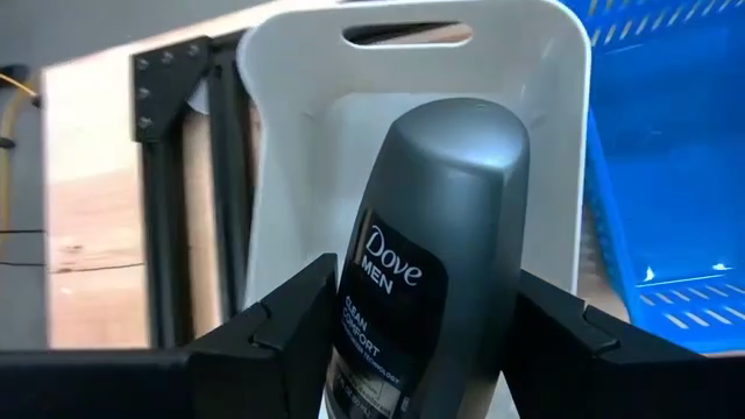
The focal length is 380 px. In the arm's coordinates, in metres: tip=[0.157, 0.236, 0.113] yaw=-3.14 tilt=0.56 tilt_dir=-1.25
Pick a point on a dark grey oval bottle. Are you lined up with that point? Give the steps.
Dark grey oval bottle: pixel (438, 256)
Going straight down, the gripper lands at: (410, 278)
Error right in the picture ~ 0.009 m
Error up in the picture ~ 0.004 m
Picture right, in the arm's axes = (cos(yaw), sin(yaw)) = (cos(-3.14), sin(-3.14)) = (-1.000, -0.002)
Picture up, in the arm's axes = (-sin(yaw), cos(yaw)) = (0.002, -1.000)
Move = error right * picture right + error up * picture up = 0.009 * (-1.000, -0.002) + 0.004 * (0.002, -1.000) = (-0.009, -0.004) m
Target = tip + move = (0.157, 0.236) + (-0.009, -0.004) = (0.148, 0.232) m
Distance to move = sqrt((-0.009)**2 + (-0.004)**2) = 0.010 m
Lined up (within 0.02 m)? 0.010 < 0.02, so yes
